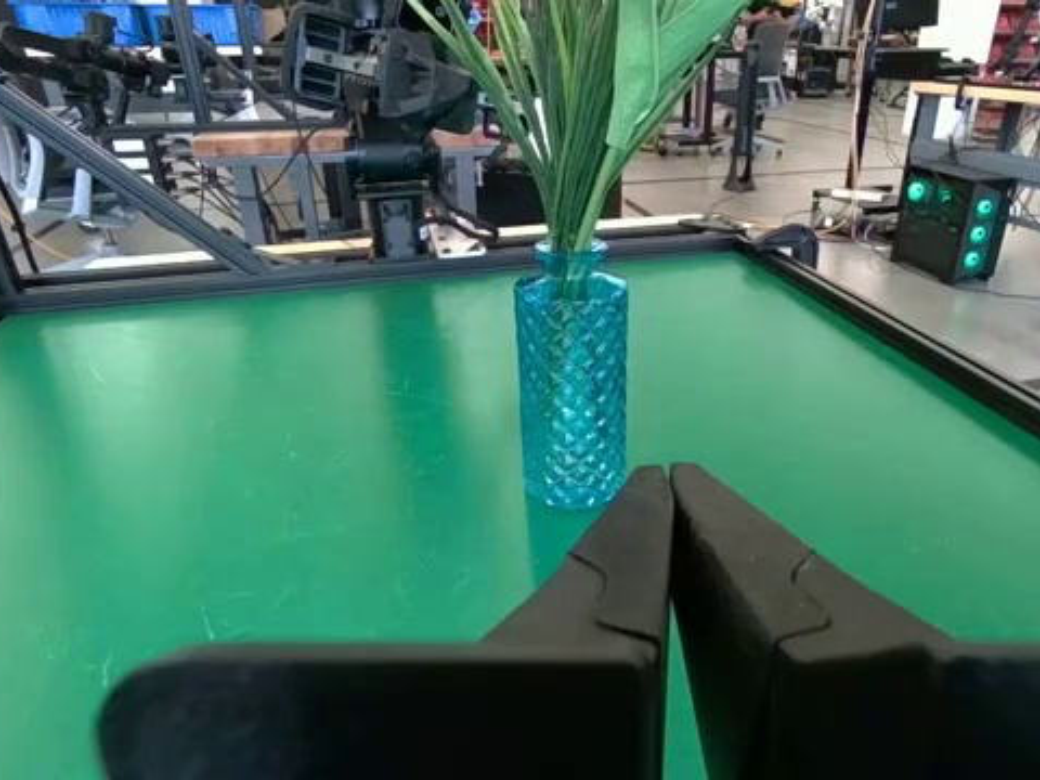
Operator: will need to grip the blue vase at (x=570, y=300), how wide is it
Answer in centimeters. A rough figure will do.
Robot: About 5 cm, judging by the image.
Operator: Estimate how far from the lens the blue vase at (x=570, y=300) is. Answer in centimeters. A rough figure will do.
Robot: Maybe 33 cm.
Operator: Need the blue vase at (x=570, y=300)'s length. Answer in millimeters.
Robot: Around 130 mm long.
